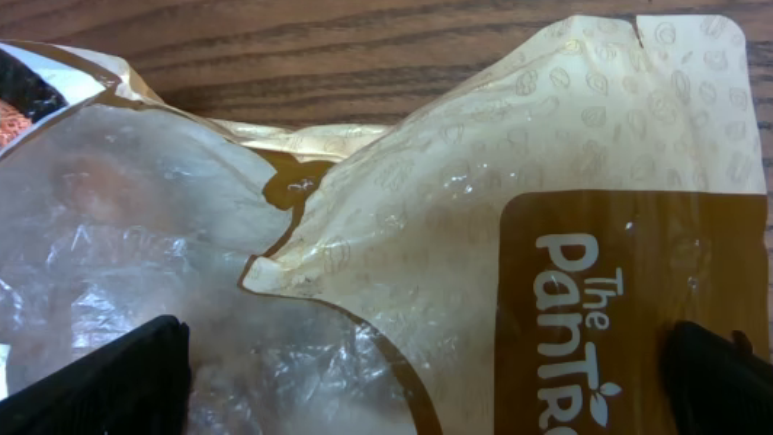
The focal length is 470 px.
What lateral offset do the fingertips have to make up to be aligned with the packet seen at (429,246)? In cm, please. Use signs: + is right. Answer: -0.2
in the cam frame, jaws up or down toward the packet seen at (429,246) Answer: up
how far forward must the claw go to be level with the packet seen at (429,246)
In cm, please. Answer: 1.4
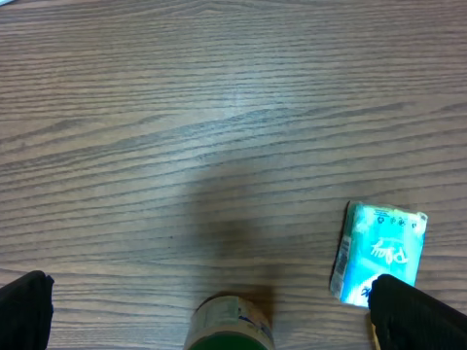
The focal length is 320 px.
What lateral offset do the fingertips have to make up to be aligned with the green-lidded jar seen at (230,325)? In cm, please. Use signs: + is right. Answer: 0.6
in the cam frame, jaws up or down toward the green-lidded jar seen at (230,325) Answer: down
how far forward must the claw go to be level with the teal packet seen at (381,244)
In cm, please. Answer: 11.1
